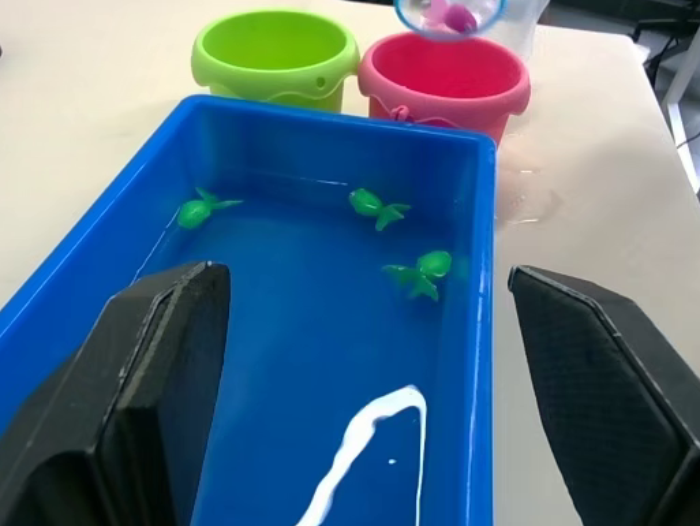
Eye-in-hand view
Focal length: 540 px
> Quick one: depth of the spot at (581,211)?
That's 0.398 meters.
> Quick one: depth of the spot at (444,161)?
That's 0.334 meters.
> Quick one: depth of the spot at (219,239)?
That's 0.339 meters.
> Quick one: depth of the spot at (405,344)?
That's 0.282 meters.
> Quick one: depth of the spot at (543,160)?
That's 0.447 meters.
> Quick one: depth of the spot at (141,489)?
That's 0.062 meters.
